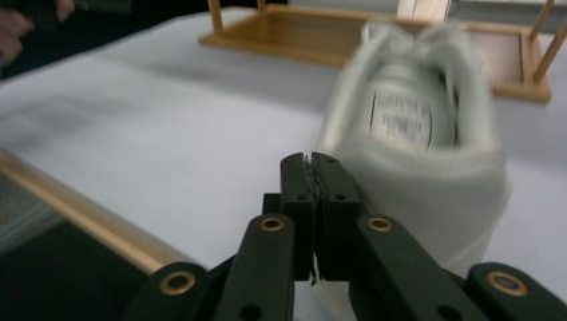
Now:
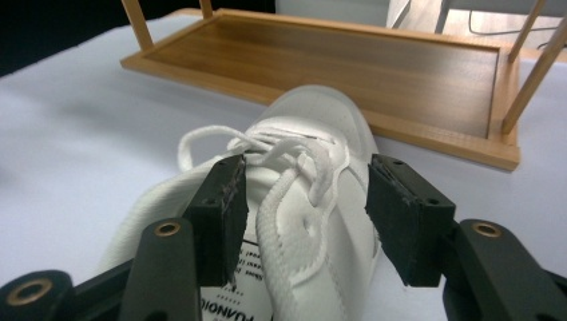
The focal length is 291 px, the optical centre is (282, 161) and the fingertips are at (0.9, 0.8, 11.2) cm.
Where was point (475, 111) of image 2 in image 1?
[509, 69]
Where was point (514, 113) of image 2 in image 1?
[542, 67]
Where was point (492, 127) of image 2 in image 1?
[526, 76]
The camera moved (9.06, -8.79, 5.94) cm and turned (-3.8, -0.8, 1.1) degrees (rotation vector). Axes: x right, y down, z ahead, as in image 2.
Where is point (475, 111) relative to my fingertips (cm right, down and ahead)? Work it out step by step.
In image 1: (509, 69)
Lens distortion: small
With the camera's turn undone = (509, 69) rotated by (3.8, 0.8, -1.1) degrees = (519, 42)
Parallax in y = 42 - 111 = -69 px
Pixels from centre = 42 - 161 = -119 px
Depth = (focal length * move down - pixels from centre * move ahead) / parallax = (291 * (-8.79) - (-119) * 5.94) / (-69) = (-2557.89 - (-706.86)) / (-69) = -1851.03 / (-69) = 26.8 cm
Right of the camera: about 18.0 cm
Down from the camera: about -4.6 cm
Offset = (right, down, depth) - fingertips = (18.0, -4.6, 26.8) - (0.9, 0.8, 11.2) = (17.1, -5.4, 15.6) cm
Between the fingers? no
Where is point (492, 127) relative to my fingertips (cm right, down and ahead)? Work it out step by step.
In image 1: (526, 76)
Lens distortion: small
With the camera's turn undone = (526, 76) rotated by (3.8, 0.8, -1.1) degrees = (537, 49)
Parallax in y = 49 - 127 = -78 px
Pixels from centre = 49 - 161 = -112 px
Depth = (focal length * move down - pixels from centre * move ahead) / parallax = (291 * (-8.79) - (-112) * 5.94) / (-78) = (-2557.89 - (-665.28)) / (-78) = -1892.61 / (-78) = 24.3 cm
Right of the camera: about 17.7 cm
Down from the camera: about -2.8 cm
Offset = (right, down, depth) - fingertips = (17.7, -2.8, 24.3) - (0.9, 0.8, 11.2) = (16.8, -3.6, 13.1) cm
Between the fingers? no
